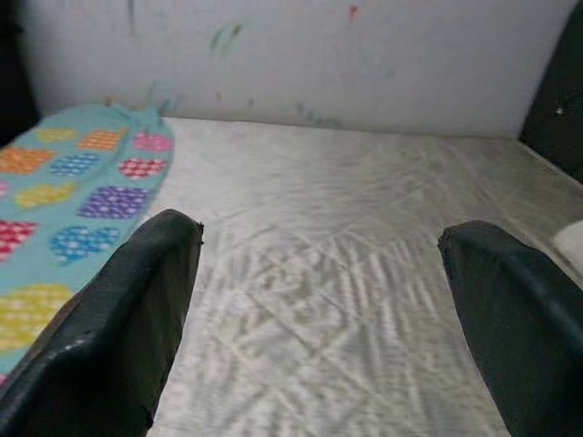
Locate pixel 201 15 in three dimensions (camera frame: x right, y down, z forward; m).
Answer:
(-0.287, -0.643, 1.195)

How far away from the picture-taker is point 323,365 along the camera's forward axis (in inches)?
20.68

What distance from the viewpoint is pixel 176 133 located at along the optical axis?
3.948 feet

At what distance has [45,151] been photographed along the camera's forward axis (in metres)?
1.012

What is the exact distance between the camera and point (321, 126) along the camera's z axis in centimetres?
137.2

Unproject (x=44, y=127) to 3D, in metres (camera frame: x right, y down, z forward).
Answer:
(-0.748, -0.263, 1.126)

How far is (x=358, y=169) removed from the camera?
107.3 centimetres

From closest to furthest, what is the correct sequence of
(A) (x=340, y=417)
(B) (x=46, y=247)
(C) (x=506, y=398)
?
(C) (x=506, y=398)
(A) (x=340, y=417)
(B) (x=46, y=247)

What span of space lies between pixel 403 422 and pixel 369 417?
4.2 centimetres

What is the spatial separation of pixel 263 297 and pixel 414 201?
50.8cm

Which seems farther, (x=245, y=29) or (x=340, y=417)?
(x=245, y=29)

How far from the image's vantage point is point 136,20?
3.947ft

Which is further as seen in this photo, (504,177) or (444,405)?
(504,177)

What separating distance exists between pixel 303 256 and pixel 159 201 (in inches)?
14.62

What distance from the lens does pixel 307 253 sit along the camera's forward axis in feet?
2.404

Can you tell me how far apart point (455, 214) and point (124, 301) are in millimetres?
949

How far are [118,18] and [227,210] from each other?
83.0cm

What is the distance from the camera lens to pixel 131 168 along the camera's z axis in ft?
3.199

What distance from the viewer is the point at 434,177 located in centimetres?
106.8

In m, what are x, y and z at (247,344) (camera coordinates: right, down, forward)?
(-0.064, 0.191, 0.547)

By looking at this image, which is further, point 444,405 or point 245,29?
point 245,29

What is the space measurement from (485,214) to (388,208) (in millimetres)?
247

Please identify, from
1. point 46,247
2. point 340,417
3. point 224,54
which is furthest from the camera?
point 224,54
